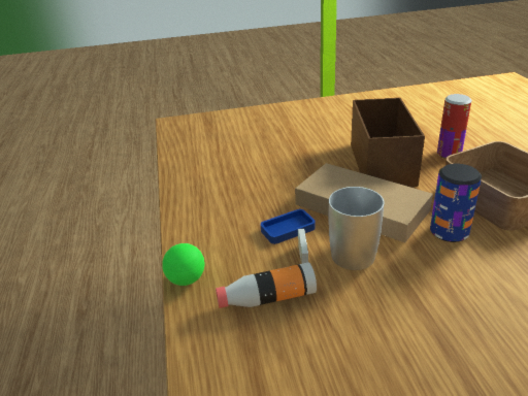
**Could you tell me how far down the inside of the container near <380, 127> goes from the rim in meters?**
Roughly 0.110 metres

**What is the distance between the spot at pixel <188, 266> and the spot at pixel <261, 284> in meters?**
Roughly 0.119 metres

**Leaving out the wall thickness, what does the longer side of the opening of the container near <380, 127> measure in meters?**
Roughly 0.192 metres

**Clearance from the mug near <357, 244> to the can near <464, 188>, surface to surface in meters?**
Roughly 0.110 metres

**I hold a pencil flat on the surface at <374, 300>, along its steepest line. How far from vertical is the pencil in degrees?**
Roughly 90 degrees

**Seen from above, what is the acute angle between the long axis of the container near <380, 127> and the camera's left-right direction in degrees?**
Roughly 90 degrees

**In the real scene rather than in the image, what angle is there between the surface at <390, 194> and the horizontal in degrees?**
Roughly 0 degrees

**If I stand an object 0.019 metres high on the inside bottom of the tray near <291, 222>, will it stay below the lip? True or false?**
False

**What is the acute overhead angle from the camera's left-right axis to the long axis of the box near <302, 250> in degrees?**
Roughly 88 degrees

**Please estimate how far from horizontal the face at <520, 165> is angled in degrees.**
Roughly 90 degrees

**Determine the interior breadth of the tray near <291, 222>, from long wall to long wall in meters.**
Roughly 0.045 metres

